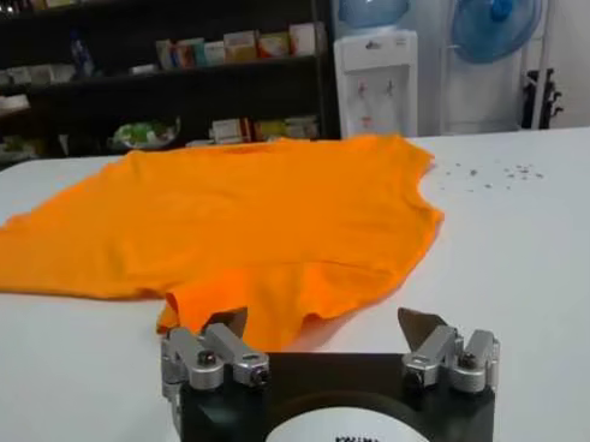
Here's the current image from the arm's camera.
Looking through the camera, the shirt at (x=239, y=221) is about 0.451 meters away.
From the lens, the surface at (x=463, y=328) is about 0.261 meters away.
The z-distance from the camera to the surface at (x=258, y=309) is 0.299 meters.
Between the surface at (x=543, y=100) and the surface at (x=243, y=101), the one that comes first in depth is the surface at (x=543, y=100).
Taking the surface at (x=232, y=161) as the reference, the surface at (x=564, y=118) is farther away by 1.086 meters.
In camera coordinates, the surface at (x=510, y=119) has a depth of 1.777 meters.
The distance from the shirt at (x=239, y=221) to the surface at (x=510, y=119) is 1.757 meters.
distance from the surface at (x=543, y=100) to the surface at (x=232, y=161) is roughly 1.483 meters
